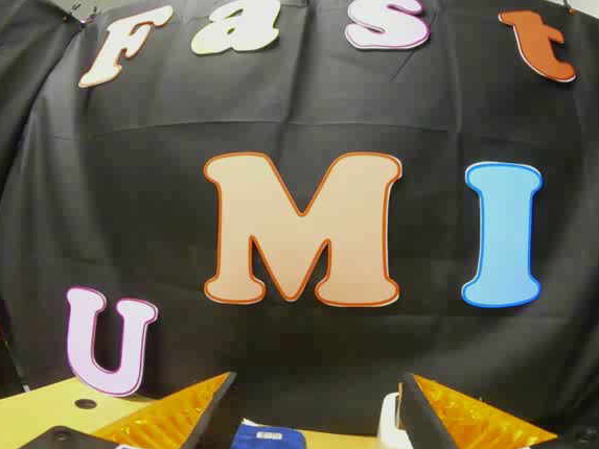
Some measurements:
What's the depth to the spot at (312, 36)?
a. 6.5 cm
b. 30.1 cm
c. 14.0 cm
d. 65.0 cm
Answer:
d
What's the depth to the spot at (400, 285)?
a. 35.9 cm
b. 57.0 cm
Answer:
b
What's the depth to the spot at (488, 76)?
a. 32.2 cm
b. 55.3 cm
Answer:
b
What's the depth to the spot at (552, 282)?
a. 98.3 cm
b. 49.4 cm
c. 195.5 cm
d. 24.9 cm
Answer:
b
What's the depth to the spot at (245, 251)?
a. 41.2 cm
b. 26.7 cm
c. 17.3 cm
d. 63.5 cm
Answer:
d
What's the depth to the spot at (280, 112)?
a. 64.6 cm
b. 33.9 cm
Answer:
a
